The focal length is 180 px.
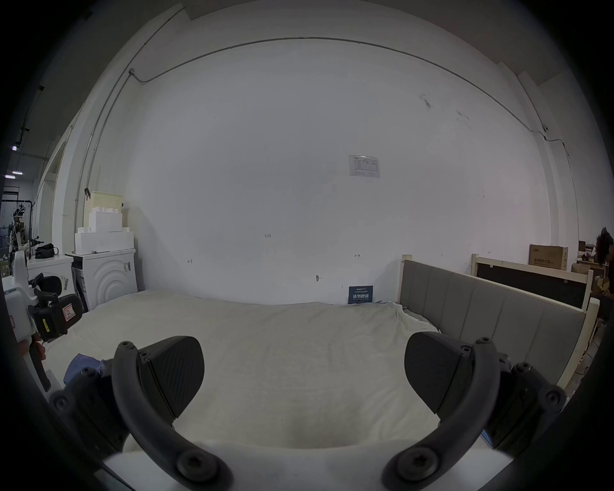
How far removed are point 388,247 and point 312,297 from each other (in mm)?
637

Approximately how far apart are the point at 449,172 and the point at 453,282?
45.00 inches

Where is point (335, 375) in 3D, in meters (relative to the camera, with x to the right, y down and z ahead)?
(0.094, 0.428, 0.498)

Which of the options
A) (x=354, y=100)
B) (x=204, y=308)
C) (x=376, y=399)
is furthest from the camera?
(x=354, y=100)

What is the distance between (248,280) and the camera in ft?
4.003

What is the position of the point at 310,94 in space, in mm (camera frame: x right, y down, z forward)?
(24, -1225, 1140)

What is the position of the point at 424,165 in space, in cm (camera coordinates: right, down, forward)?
(94.4, -65.1, 117.1)

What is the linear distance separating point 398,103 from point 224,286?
2102mm

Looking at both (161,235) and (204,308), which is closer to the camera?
(204,308)

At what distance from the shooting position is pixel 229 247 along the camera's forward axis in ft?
3.973

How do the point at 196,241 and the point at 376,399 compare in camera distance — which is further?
the point at 196,241

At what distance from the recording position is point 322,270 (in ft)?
3.993

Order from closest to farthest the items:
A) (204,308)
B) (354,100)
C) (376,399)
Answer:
(376,399), (204,308), (354,100)

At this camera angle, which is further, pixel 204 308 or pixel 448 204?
pixel 448 204

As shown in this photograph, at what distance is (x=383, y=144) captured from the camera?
3.822 ft

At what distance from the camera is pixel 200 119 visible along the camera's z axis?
3.762 feet

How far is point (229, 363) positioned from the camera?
0.521 m

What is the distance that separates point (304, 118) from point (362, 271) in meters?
1.215

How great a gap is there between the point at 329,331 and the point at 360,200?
2.805 ft

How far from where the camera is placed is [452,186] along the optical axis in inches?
46.28

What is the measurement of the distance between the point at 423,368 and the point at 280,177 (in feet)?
4.141

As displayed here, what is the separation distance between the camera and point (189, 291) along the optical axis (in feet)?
4.028

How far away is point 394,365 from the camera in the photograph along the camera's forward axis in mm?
501
